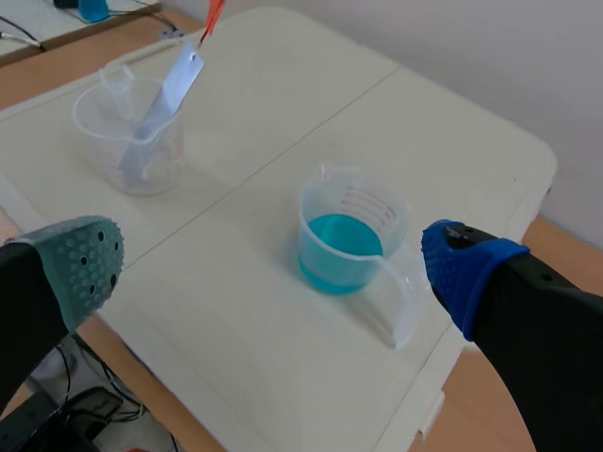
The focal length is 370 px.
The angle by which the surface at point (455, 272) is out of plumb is 3°.
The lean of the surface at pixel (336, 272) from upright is 5°.
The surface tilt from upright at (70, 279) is 14°.
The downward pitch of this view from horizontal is 55°.
